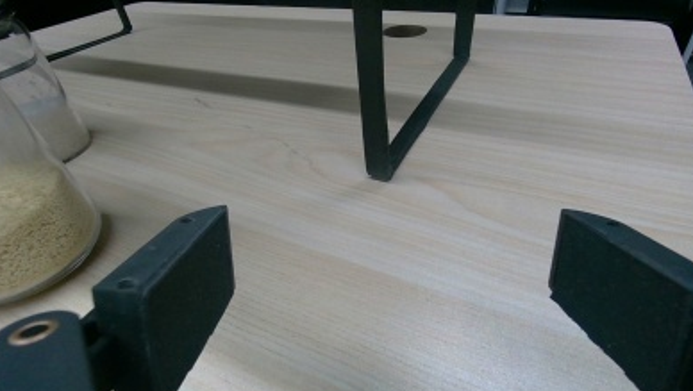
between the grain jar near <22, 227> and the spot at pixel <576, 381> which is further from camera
The grain jar near <22, 227>.
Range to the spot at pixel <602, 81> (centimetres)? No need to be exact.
28 centimetres.
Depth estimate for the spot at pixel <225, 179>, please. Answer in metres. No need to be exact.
0.22 metres.
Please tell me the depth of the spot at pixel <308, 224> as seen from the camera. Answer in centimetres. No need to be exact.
18 centimetres.
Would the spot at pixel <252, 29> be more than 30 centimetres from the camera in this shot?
Yes.
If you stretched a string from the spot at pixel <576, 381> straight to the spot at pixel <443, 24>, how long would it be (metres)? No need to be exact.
0.40 metres.
